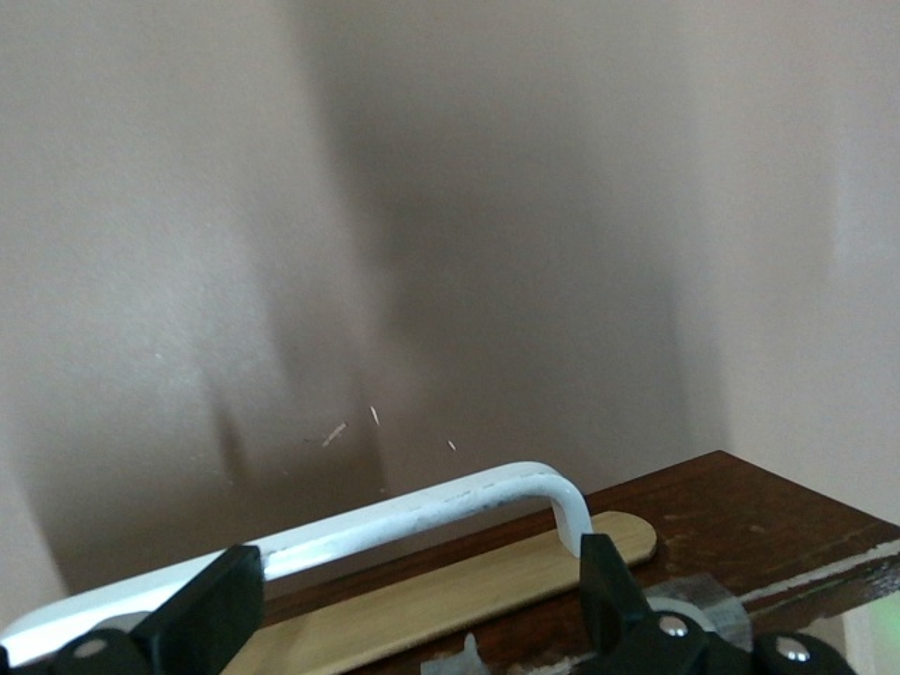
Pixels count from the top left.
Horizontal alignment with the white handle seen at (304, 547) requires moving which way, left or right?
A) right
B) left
B)
